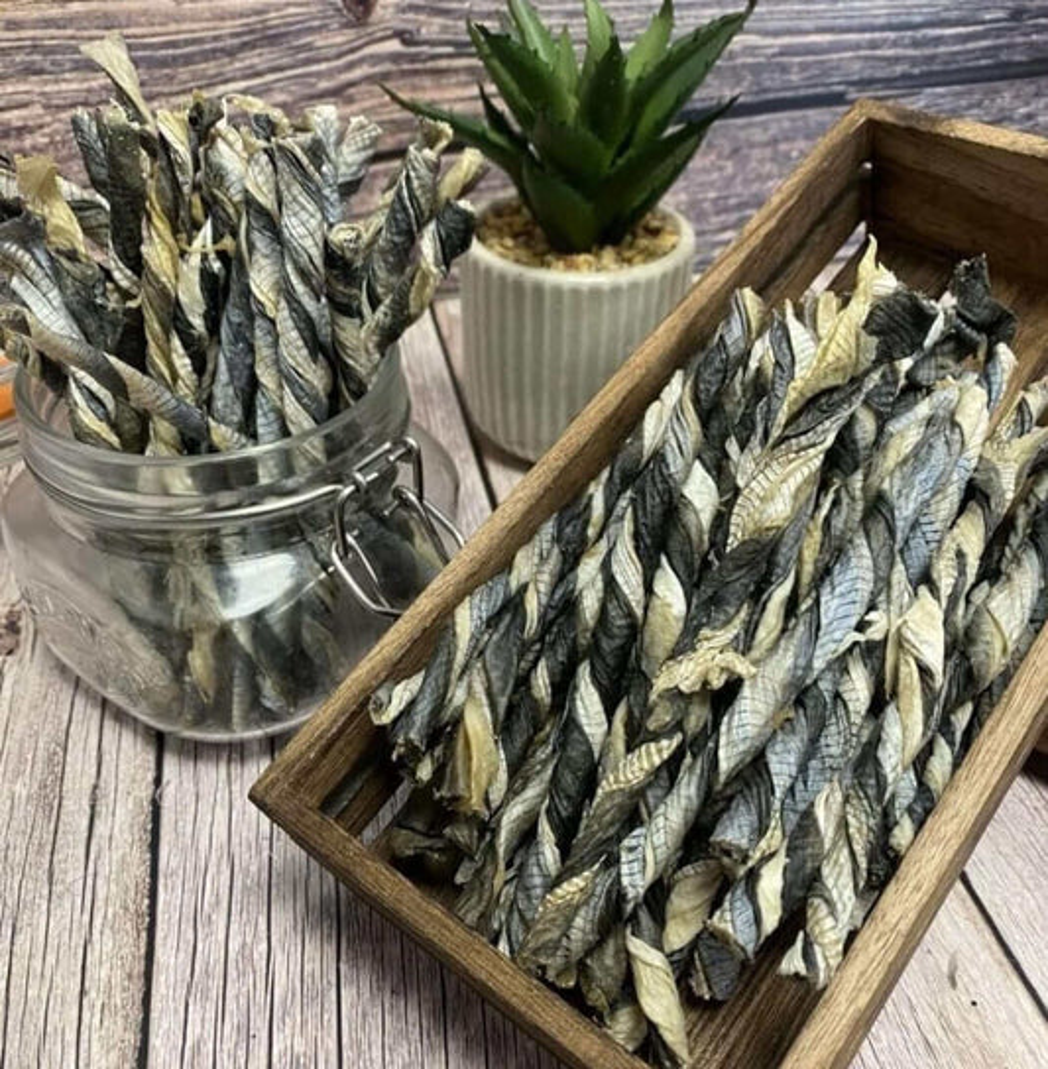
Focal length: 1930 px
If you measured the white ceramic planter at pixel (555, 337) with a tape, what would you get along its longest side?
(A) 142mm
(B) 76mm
B
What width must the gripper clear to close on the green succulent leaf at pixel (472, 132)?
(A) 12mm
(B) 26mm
A
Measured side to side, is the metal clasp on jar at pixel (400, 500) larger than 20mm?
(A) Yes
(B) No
A
